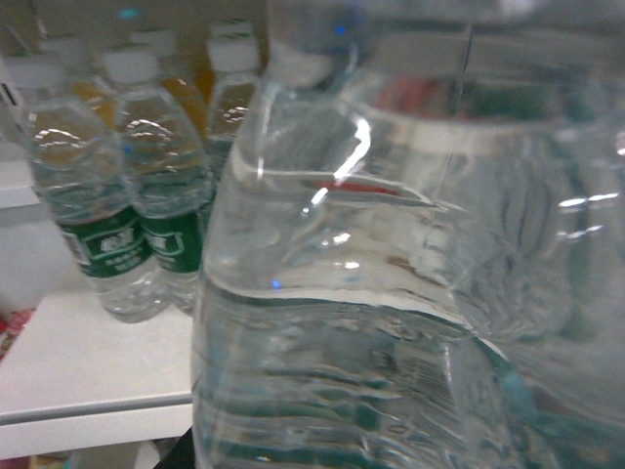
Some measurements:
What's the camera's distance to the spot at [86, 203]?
about 28.8 cm

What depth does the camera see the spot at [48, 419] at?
about 30.3 cm

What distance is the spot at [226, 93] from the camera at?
about 26.7 cm

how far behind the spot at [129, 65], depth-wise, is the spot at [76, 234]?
about 5.2 cm

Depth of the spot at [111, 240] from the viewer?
about 30.8 cm

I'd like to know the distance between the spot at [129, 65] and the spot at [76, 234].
about 13.5 cm

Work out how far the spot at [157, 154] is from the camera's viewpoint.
about 27.4 cm

